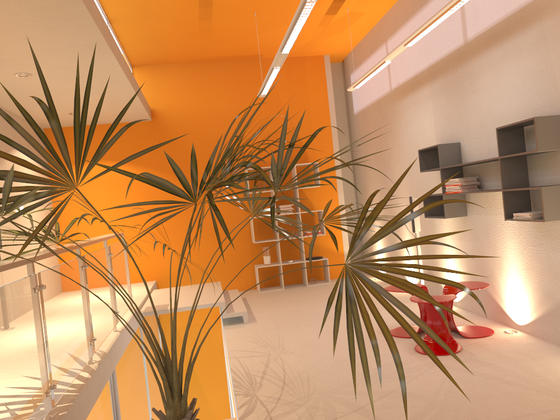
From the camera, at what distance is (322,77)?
8335mm

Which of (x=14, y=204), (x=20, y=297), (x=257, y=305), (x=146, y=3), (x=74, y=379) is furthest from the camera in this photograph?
(x=257, y=305)

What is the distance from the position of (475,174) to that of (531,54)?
1338mm

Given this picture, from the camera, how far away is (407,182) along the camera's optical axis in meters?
6.57

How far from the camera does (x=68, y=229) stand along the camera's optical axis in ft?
10.3

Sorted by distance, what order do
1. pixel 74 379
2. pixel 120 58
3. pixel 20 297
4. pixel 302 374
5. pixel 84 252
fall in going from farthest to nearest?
1. pixel 84 252
2. pixel 120 58
3. pixel 302 374
4. pixel 74 379
5. pixel 20 297

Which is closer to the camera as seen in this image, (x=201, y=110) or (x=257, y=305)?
(x=257, y=305)

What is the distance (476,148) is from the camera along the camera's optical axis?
15.9 feet

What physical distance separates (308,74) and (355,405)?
20.4 ft

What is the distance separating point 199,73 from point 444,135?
14.2 ft

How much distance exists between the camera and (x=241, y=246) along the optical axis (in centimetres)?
811

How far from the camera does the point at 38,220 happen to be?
6954 mm

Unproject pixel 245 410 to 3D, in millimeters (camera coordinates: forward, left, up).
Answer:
(3356, 237, -1387)

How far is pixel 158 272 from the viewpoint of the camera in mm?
7911

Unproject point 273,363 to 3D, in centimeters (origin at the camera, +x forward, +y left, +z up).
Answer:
(428, 6, -135)

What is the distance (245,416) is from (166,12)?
4.76 meters

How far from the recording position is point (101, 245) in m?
7.77

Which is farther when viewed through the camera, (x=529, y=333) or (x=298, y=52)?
(x=298, y=52)

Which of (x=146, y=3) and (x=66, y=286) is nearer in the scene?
(x=66, y=286)

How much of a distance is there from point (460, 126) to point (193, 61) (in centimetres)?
463

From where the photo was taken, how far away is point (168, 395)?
106 inches

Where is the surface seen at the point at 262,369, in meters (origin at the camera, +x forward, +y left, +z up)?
(4.15, 0.15, -1.37)

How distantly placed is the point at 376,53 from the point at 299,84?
156cm
